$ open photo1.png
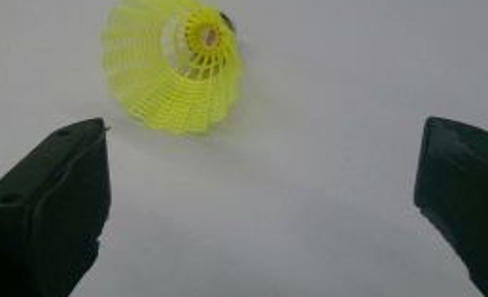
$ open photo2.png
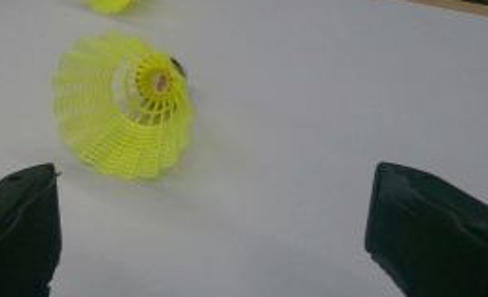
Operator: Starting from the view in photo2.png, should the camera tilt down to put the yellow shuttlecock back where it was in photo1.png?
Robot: Yes.
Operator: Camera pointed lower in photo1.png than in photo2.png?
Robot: Yes.
